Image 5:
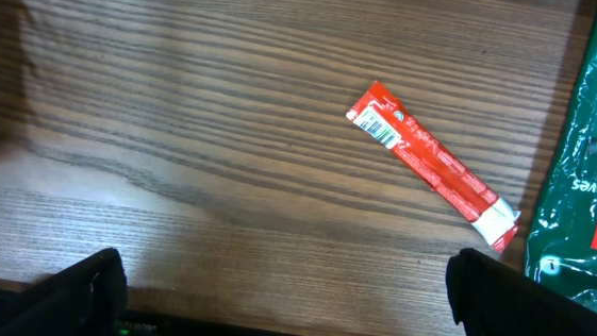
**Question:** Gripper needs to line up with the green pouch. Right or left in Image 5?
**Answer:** right

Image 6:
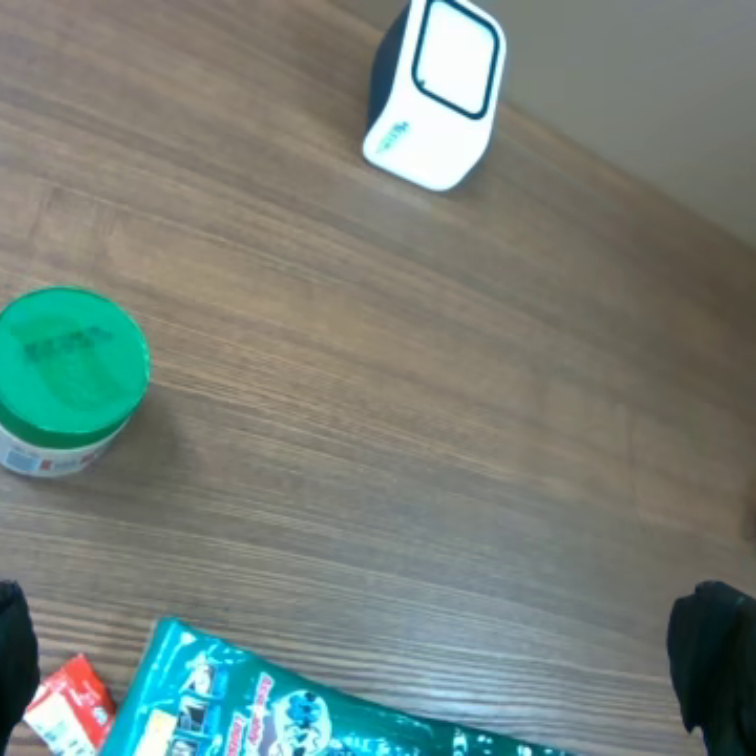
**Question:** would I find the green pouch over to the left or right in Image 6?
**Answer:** left

